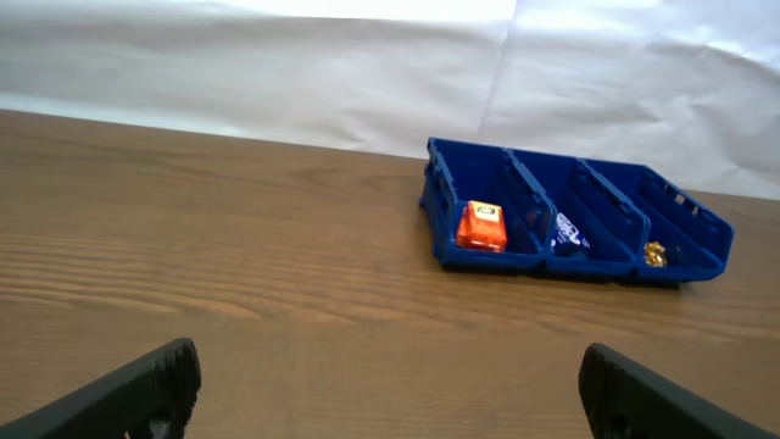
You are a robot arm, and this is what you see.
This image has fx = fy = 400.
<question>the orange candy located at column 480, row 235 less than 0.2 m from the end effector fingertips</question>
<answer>no</answer>
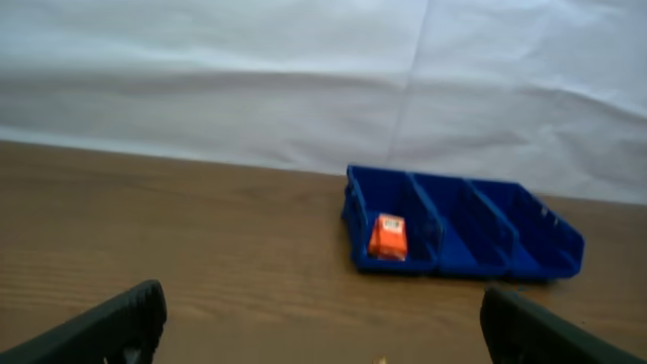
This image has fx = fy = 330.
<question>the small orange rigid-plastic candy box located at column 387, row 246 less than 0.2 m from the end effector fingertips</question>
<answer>no</answer>
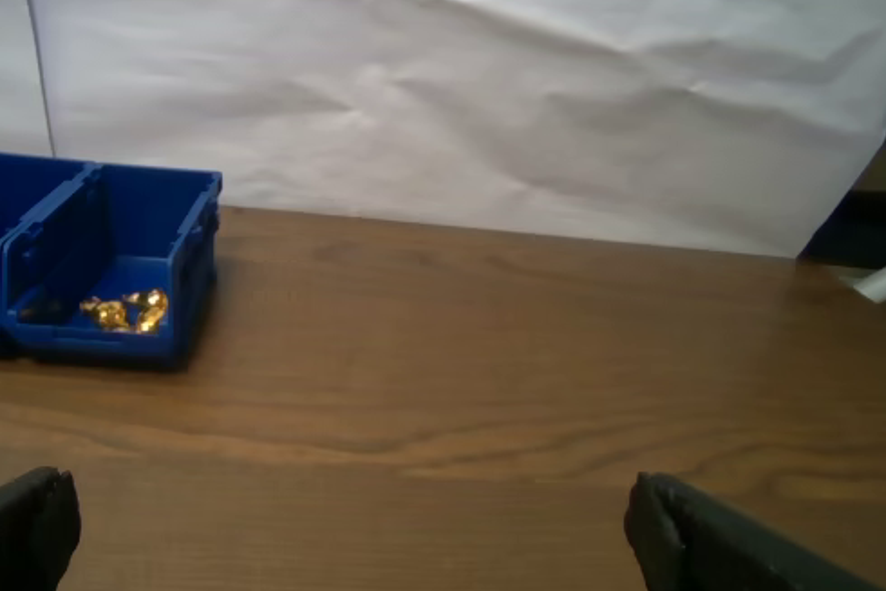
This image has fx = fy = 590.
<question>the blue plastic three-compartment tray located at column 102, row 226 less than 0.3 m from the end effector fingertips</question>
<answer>no</answer>
